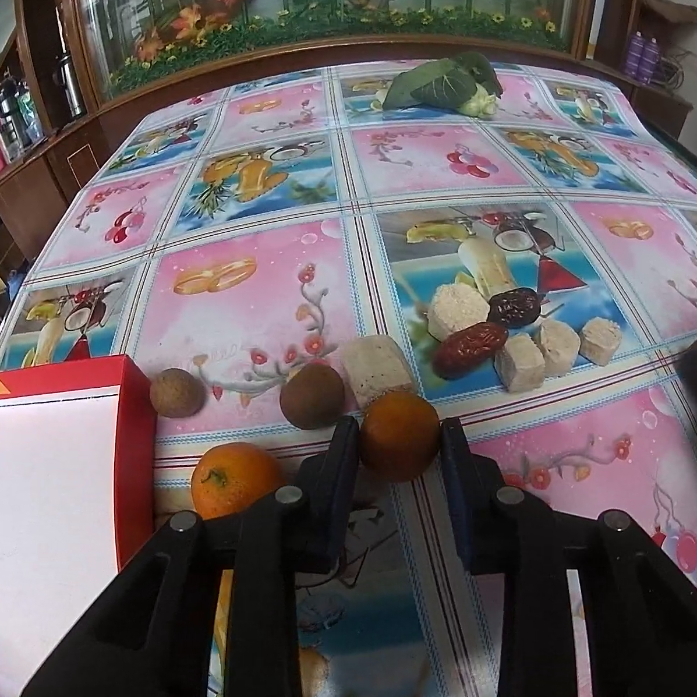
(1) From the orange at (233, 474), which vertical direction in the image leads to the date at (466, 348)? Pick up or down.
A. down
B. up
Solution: B
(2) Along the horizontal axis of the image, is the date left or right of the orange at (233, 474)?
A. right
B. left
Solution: A
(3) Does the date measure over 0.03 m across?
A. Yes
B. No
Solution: B
